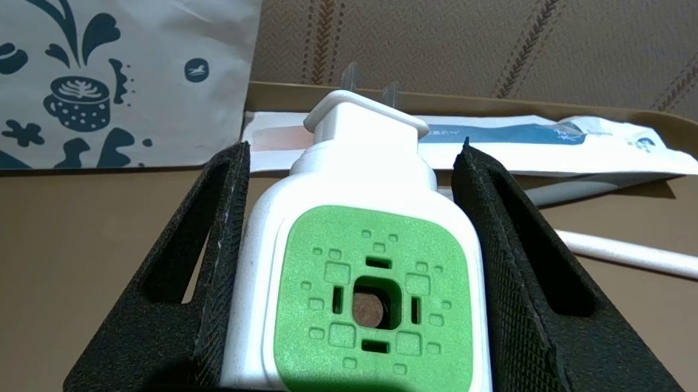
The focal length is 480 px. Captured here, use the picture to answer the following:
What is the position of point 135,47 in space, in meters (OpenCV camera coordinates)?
(-0.085, -0.059, 0.183)

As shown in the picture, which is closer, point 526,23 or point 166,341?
point 166,341

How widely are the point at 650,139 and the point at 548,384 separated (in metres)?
0.22

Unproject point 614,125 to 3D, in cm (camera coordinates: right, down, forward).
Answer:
(14.0, -3.8, 26.2)

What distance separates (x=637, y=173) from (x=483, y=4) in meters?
0.12

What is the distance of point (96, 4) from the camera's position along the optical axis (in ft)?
0.55

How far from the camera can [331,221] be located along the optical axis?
9.1 centimetres

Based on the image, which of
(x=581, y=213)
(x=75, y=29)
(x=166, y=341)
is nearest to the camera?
(x=166, y=341)

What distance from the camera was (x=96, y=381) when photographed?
71 millimetres

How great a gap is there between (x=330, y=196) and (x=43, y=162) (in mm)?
175

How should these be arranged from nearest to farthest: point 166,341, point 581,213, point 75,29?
1. point 166,341
2. point 75,29
3. point 581,213

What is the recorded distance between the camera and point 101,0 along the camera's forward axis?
168 mm

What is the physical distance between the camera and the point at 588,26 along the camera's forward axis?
285 millimetres

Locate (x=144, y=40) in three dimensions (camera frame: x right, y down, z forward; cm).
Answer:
(-8.1, -6.2, 18.2)

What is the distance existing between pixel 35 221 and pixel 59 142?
3.6 centimetres

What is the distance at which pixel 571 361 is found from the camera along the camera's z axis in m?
0.08

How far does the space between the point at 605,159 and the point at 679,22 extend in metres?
0.12

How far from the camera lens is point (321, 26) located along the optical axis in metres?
0.26

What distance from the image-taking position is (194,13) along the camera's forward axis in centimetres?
18.1

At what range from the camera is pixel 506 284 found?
95 millimetres

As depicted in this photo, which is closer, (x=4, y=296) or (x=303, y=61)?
(x=4, y=296)

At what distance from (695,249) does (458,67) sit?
0.501 feet

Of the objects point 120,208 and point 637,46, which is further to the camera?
point 637,46
